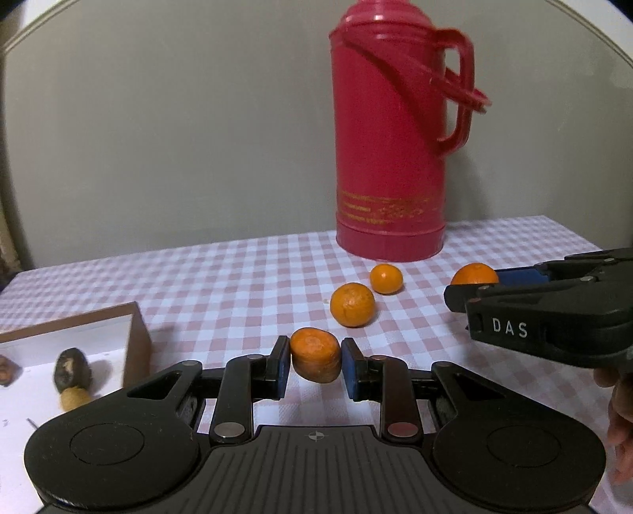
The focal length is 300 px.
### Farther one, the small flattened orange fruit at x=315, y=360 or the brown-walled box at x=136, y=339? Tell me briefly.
the brown-walled box

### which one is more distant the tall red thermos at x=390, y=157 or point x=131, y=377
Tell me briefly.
The tall red thermos at x=390, y=157.

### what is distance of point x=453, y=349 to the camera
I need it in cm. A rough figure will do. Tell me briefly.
Somewhere near 21cm.

